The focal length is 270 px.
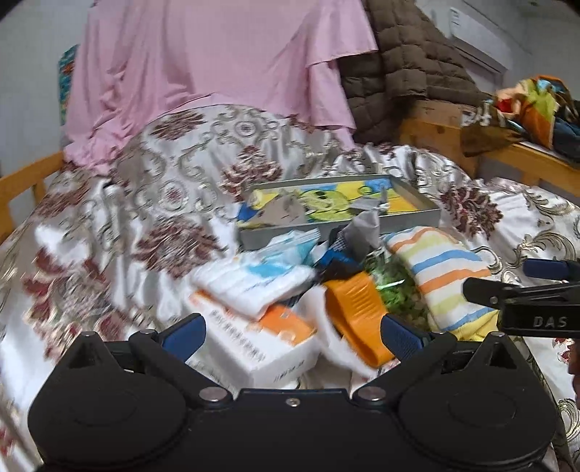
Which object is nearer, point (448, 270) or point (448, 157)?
point (448, 270)

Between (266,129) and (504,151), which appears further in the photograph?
(266,129)

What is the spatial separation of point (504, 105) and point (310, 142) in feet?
1.773

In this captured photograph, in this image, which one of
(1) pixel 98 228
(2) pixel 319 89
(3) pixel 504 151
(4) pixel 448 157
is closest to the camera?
(1) pixel 98 228

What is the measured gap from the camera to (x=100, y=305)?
0.205 m

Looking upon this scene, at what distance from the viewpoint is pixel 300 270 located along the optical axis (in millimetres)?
275

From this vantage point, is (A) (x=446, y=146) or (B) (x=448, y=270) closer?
(B) (x=448, y=270)

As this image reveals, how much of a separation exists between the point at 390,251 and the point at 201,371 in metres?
0.228

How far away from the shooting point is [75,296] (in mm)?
195

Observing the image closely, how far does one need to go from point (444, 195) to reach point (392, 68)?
47.4 centimetres

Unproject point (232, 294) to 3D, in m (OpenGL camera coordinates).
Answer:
(-0.055, -0.039, -0.237)

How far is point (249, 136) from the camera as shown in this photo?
0.668 metres

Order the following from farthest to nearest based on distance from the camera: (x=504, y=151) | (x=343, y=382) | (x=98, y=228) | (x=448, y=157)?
(x=448, y=157), (x=504, y=151), (x=98, y=228), (x=343, y=382)

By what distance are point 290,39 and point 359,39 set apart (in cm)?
37.3

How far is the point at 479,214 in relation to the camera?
427 millimetres

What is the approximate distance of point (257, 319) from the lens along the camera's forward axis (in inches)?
8.94

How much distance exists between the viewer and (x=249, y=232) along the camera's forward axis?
1.381 ft

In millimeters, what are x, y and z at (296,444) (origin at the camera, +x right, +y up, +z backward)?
(1, -37, -43)

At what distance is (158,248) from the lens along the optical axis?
399mm

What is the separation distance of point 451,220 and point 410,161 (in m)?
0.242

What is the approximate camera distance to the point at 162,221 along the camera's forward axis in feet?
1.454

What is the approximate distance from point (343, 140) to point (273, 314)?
0.713 metres

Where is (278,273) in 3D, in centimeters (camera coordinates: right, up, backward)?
(-1.5, -2.2, -27.0)
